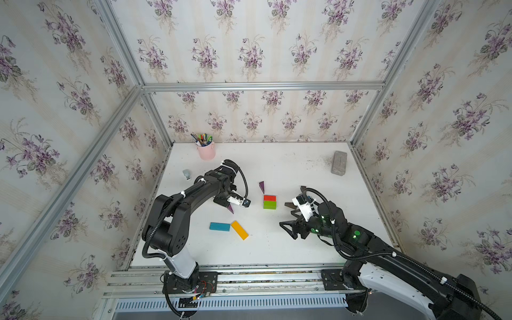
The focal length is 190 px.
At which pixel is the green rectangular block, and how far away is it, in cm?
(267, 204), 93.9 cm
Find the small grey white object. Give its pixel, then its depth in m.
(187, 173), 1.031 m
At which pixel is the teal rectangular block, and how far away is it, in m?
(226, 227), 0.885 m
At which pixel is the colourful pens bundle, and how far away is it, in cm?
(204, 139), 109.1 cm
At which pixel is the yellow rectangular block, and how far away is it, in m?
(240, 230), 0.880 m
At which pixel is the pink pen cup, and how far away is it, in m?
(206, 152), 1.083 m
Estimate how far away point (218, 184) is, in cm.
63.7
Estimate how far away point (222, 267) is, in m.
0.798
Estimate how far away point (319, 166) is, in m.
1.121
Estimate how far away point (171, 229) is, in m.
0.462
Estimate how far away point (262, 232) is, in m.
0.871
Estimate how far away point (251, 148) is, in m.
1.212
